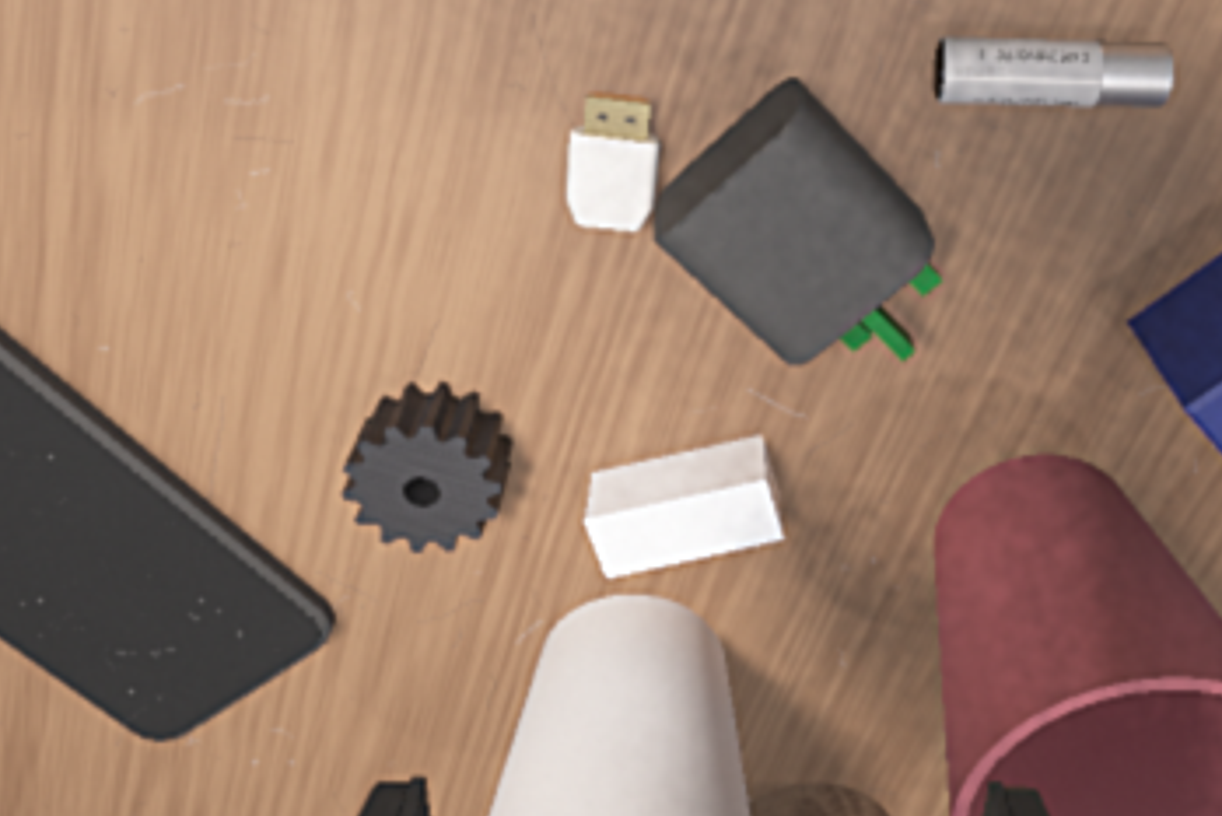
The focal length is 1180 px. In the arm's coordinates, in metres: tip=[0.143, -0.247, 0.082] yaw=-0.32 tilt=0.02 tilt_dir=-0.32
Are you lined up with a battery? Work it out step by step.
Battery: pixel (1052, 71)
Spot straight below the gripper: (709, 292)
Error right in the picture ≈ 0.073 m
Error up in the picture ≈ 0.047 m
Picture right, in the arm's axes = (cos(yaw), sin(yaw)) = (cos(-0.32), sin(-0.32)) = (0.949, -0.315)
Picture up, in the arm's axes = (-sin(yaw), cos(yaw)) = (0.315, 0.949)
Move = error right × picture right + error up × picture up = 0.073 × (0.949, -0.315) + 0.047 × (0.315, 0.949) = (0.084, 0.022) m
Goal = tip + move = (0.143, -0.247) + (0.084, 0.022) = (0.227, -0.225) m
Distance to move = √(0.084² + 0.022²) = 0.087 m
Lined up (within 0.02 m)? 0.087 ≥ 0.02, so no
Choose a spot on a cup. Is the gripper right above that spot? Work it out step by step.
Cup: pixel (621, 810)
Spot straight below the gripper: (709, 292)
Error right in the picture ≈ -0.018 m
Error up in the picture ≈ -0.102 m
Picture right, in the arm's axes = (cos(yaw), sin(yaw)) = (cos(-0.32), sin(-0.32)) = (0.949, -0.315)
Picture up, in the arm's axes = (-sin(yaw), cos(yaw)) = (0.315, 0.949)
Move = error right × picture right + error up × picture up = -0.018 × (0.949, -0.315) + (-0.102) × (0.315, 0.949) = (-0.049, -0.091) m
Goal = tip + move = (0.143, -0.247) + (-0.049, -0.091) = (0.094, -0.338) m
Distance to move = √((-0.049)² + (-0.091)²) = 0.103 m
Lined up (within 0.02 m)? 0.103 ≥ 0.02, so no
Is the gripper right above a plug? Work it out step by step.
Plug: pixel (614, 162)
Spot straight below the gripper: (709, 292)
Error right in the picture ≈ -0.021 m
Error up in the picture ≈ 0.022 m
Picture right, in the arm's axes = (cos(yaw), sin(yaw)) = (cos(-0.32), sin(-0.32)) = (0.949, -0.315)
Picture up, in the arm's axes = (-sin(yaw), cos(yaw)) = (0.315, 0.949)
Move = error right × picture right + error up × picture up = -0.021 × (0.949, -0.315) + 0.022 × (0.315, 0.949) = (-0.013, 0.027) m
Goal = tip + move = (0.143, -0.247) + (-0.013, 0.027) = (0.130, -0.220) m
Distance to move = √((-0.013)² + 0.027²) = 0.030 m
Lined up (within 0.02 m)? 0.030 ≥ 0.02, so no
